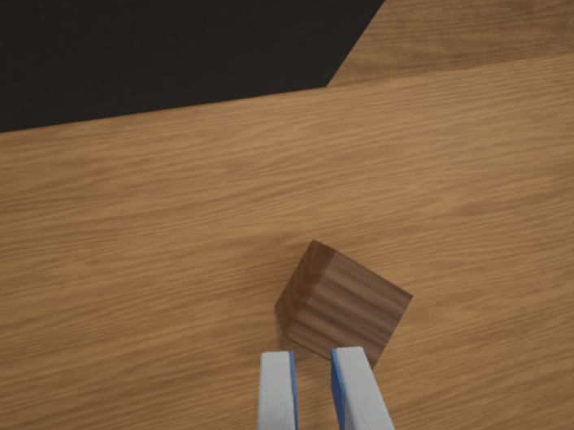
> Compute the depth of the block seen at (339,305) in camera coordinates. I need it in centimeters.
The camera is separated from the block seen at (339,305) by 15.4 cm.
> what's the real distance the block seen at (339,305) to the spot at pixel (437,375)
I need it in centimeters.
In the real scene, the block seen at (339,305) and the spot at pixel (437,375) are separated by 12.4 cm, point to point.
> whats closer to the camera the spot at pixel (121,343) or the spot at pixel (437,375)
Weighing the spot at pixel (121,343) against the spot at pixel (437,375) for camera distance, the nearer is the spot at pixel (121,343).
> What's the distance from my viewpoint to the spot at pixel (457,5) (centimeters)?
Along the camera's viewing axis, the spot at pixel (457,5) is 106.6 cm out.
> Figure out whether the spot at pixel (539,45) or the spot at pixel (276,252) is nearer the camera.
For the spot at pixel (276,252) versus the spot at pixel (539,45), closer to the camera is the spot at pixel (276,252).
